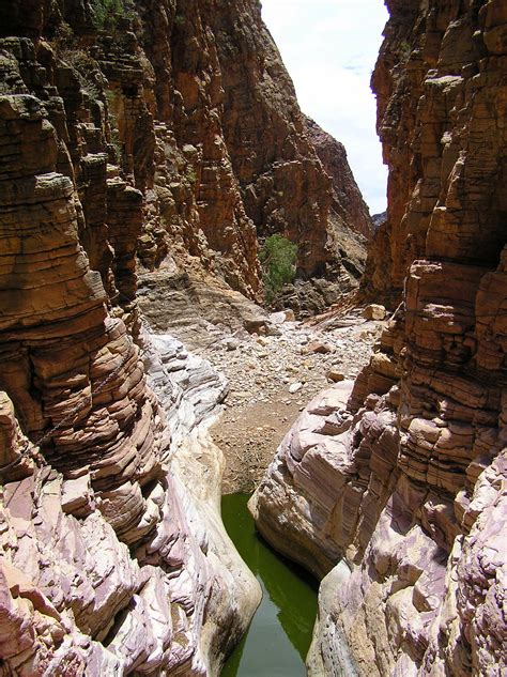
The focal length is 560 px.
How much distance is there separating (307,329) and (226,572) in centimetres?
1703

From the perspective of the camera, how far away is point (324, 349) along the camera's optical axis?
2306 cm

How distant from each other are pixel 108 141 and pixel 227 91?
27288 millimetres

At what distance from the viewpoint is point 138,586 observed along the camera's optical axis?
8.81m

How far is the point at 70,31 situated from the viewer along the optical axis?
48.9ft

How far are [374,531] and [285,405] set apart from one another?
32.1ft

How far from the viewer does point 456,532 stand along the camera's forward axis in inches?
330

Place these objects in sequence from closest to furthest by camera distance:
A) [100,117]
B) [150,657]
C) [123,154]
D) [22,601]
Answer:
[22,601] → [150,657] → [100,117] → [123,154]

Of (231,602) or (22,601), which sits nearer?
(22,601)

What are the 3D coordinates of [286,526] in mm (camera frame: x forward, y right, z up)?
(13828, 808, -4661)

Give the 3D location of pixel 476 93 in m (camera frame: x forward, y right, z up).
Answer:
(8.60, 3.43, 3.77)

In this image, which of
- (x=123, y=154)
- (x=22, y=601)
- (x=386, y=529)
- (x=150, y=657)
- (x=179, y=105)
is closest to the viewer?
(x=22, y=601)

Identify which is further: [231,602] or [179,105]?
[179,105]

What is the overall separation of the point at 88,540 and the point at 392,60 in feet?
84.7

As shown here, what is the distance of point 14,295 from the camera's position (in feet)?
26.0

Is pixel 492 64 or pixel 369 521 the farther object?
pixel 369 521

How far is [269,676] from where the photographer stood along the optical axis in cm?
1145

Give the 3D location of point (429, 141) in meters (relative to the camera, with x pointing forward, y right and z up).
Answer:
(10.66, 3.36, 3.76)

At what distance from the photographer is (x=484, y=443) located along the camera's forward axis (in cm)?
830

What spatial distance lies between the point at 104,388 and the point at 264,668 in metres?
7.09

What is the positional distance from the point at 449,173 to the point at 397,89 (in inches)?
676

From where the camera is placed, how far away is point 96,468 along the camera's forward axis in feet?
29.2

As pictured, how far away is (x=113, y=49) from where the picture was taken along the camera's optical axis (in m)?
20.8
